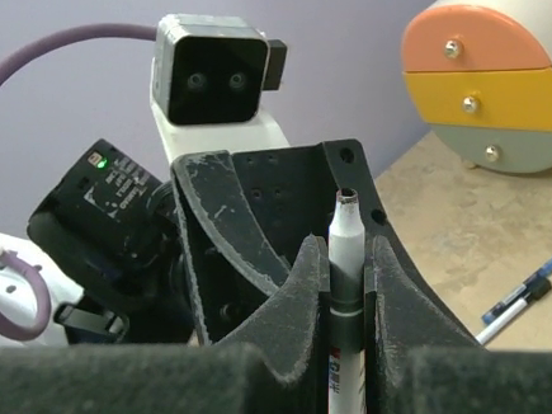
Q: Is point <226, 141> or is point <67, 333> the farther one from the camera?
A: point <67, 333>
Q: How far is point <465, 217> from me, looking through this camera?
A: about 0.695 m
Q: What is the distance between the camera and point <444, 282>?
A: about 0.630 m
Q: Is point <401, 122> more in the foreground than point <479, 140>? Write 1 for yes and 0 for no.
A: 0
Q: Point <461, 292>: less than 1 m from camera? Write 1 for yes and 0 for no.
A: 1
